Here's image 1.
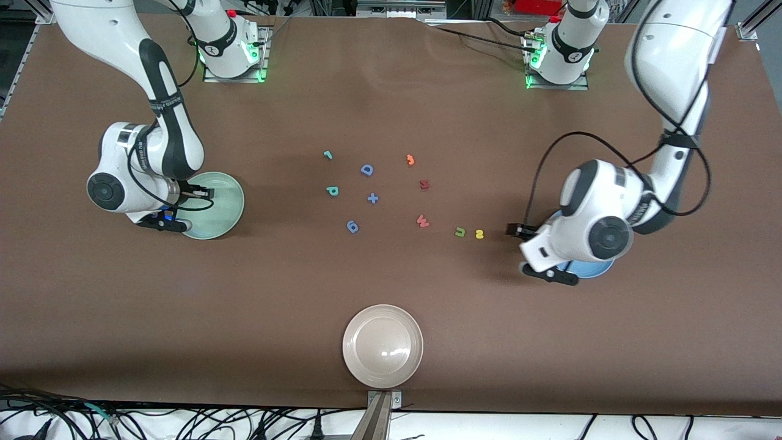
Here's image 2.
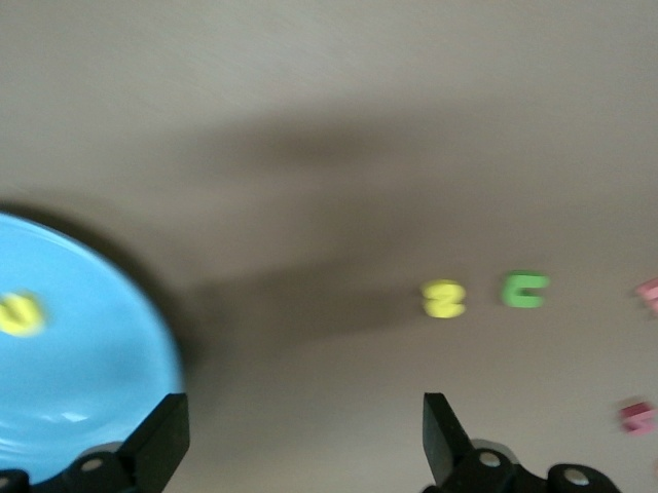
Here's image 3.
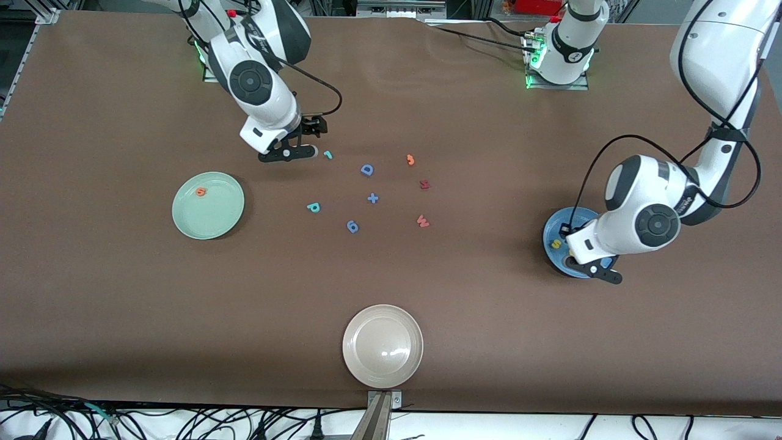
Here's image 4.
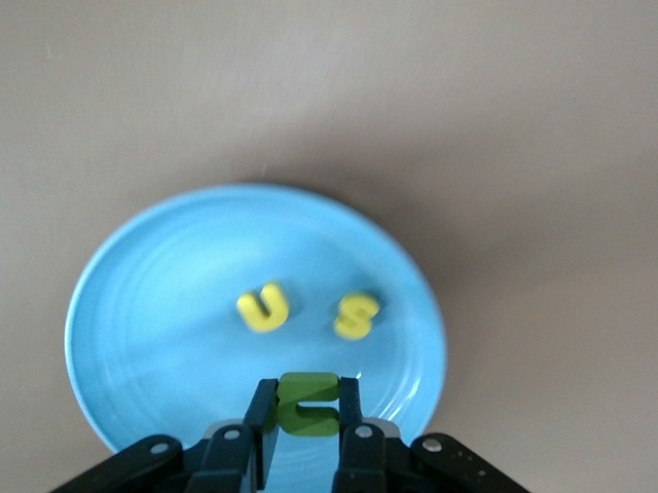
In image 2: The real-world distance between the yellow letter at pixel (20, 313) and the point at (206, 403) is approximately 0.125m.
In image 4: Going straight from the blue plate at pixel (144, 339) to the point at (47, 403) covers 0.086m.
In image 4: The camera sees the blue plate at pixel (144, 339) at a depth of 0.219m.
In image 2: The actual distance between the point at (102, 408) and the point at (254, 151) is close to 0.195m.
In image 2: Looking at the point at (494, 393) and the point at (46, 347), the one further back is the point at (494, 393).
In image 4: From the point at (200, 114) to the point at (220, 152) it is 0.020m.
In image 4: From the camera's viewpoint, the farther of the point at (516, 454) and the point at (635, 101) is the point at (516, 454).
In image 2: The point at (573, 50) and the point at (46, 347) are 0.345m apart.
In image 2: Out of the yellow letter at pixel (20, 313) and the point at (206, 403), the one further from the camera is the point at (206, 403).
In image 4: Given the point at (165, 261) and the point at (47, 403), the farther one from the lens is the point at (47, 403).
